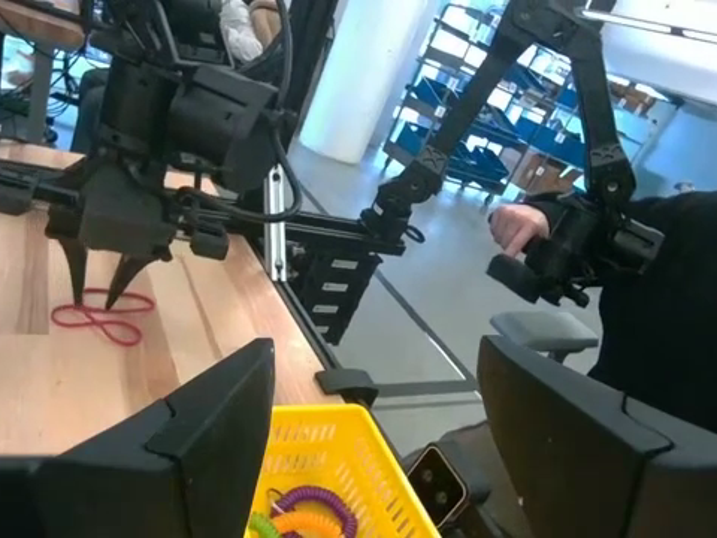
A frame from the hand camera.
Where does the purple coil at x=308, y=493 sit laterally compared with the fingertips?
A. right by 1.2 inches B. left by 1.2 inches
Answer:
B
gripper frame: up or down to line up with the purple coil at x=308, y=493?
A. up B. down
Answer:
B
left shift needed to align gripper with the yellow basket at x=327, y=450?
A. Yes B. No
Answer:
A
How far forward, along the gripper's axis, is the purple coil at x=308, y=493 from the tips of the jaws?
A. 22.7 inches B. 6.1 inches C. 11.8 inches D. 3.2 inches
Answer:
B
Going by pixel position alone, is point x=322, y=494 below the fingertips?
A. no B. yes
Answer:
B
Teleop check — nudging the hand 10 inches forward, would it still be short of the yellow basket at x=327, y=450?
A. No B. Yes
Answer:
A
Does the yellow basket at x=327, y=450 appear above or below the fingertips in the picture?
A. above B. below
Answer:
B
